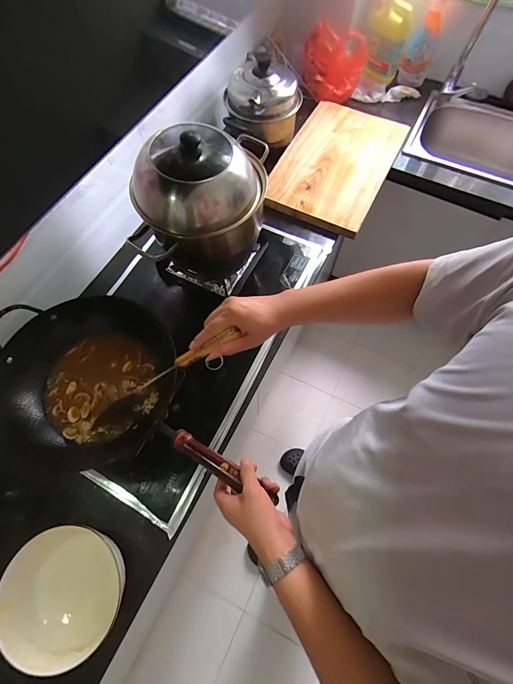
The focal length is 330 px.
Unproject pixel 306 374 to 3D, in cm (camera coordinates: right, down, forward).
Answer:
(24.1, 15.8, 156.8)

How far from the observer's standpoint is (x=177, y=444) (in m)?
0.535

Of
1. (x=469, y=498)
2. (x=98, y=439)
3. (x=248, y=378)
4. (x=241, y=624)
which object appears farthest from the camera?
(x=241, y=624)

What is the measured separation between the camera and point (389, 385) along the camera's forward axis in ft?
5.143

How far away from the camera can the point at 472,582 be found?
0.660ft

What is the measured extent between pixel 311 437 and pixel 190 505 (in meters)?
0.909

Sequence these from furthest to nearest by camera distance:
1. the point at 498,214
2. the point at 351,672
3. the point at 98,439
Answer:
the point at 498,214 → the point at 98,439 → the point at 351,672

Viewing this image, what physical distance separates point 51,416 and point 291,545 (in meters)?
0.514

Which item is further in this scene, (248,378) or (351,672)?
(248,378)

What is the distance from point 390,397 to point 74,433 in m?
1.373

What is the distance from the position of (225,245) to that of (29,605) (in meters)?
0.732

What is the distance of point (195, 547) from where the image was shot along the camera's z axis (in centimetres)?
129.8

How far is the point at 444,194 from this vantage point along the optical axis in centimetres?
109.8

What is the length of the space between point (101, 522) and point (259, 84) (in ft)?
3.816

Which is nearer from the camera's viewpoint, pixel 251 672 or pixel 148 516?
pixel 148 516

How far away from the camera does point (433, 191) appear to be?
1105 millimetres

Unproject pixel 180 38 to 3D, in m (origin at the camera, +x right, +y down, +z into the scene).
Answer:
(-0.410, -1.648, 1.779)

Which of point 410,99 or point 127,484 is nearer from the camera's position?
point 127,484

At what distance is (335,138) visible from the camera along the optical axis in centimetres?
108.1

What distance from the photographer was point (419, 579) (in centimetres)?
23.6

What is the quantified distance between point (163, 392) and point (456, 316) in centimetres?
52.0

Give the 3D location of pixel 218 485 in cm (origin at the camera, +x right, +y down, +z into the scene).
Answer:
(-6.0, 22.4, 50.6)

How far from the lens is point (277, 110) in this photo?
3.174 feet
